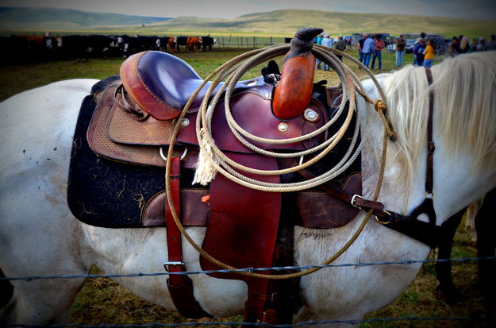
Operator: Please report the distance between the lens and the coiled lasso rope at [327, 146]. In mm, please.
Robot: Estimated at 864 millimeters.
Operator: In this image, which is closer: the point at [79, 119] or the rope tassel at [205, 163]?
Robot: The rope tassel at [205, 163] is the nearer one.
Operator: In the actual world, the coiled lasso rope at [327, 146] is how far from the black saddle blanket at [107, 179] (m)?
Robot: Looks like 0.579 meters.
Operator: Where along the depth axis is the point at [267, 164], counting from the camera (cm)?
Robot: The depth is 87.4 centimeters.
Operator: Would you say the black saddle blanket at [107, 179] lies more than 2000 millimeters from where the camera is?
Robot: No
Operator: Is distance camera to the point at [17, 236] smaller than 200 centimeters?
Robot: Yes
